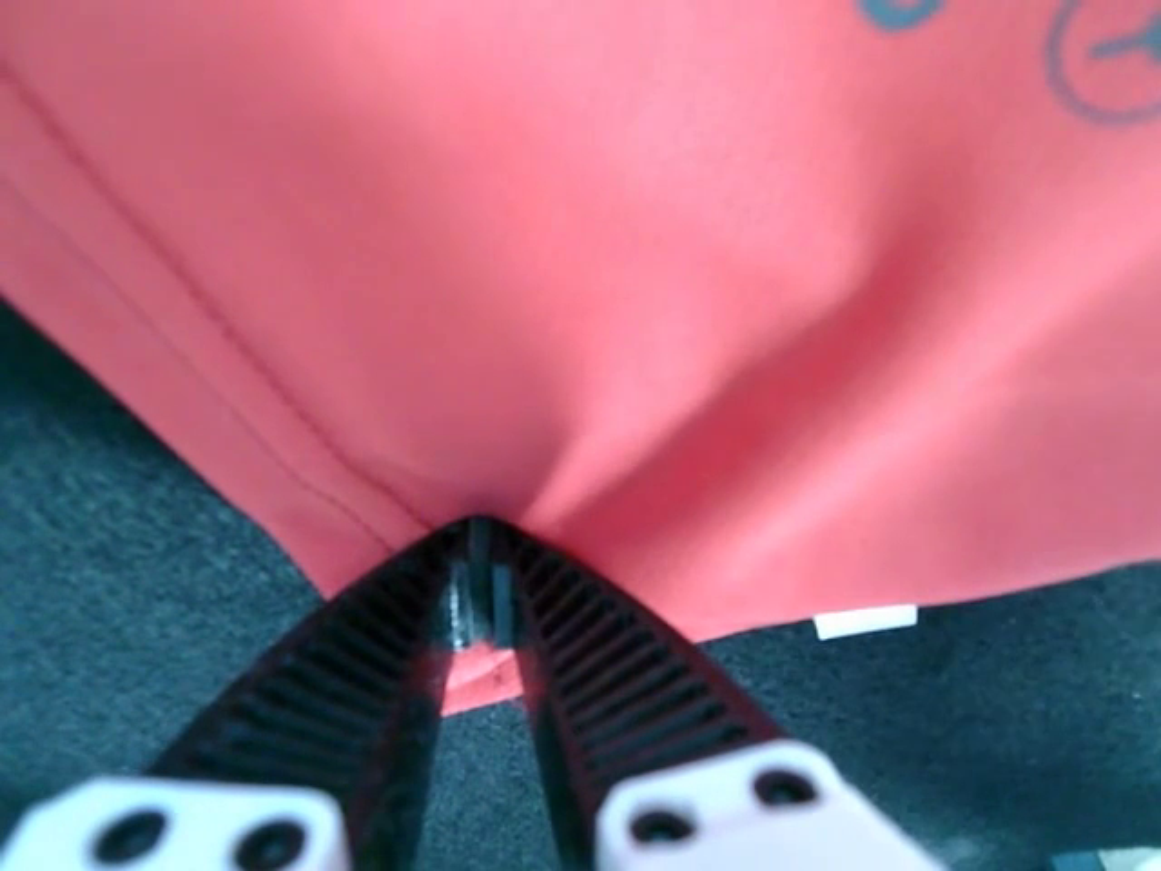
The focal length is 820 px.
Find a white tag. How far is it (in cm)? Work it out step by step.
Position in the image: (862, 625)
Opposite edges: (816, 628), (916, 614)
Apparent size = sqrt((916 - 816)**2 + (628 - 614)**2) = 101 px
Actual size ~ 1.7 cm
Distance from the camera = focal length * actual size / apparent size = 820 * 1.7 / 101 = 13.8 cm
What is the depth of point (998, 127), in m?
0.099
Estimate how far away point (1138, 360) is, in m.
0.112
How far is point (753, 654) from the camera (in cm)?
15.3
